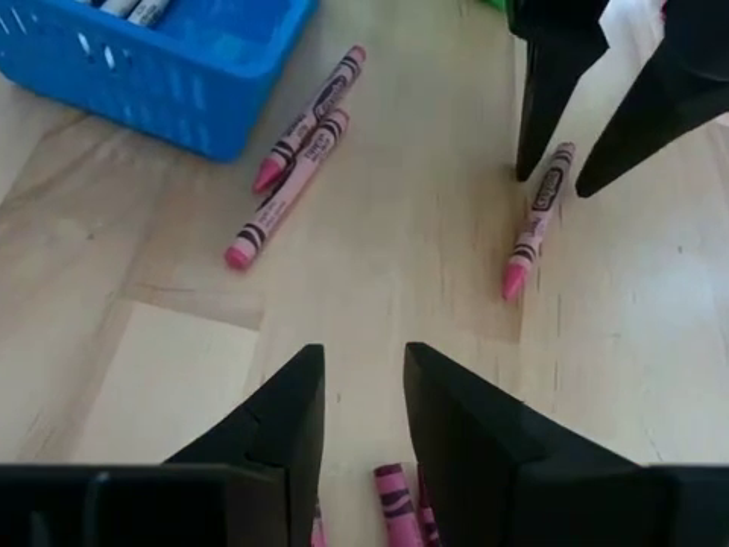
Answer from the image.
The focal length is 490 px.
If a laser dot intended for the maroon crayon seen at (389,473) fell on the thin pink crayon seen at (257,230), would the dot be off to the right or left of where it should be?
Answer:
Left
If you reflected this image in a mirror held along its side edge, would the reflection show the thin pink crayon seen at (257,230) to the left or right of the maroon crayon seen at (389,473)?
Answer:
Right
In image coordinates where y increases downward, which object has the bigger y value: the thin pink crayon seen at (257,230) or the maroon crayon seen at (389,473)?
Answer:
The maroon crayon
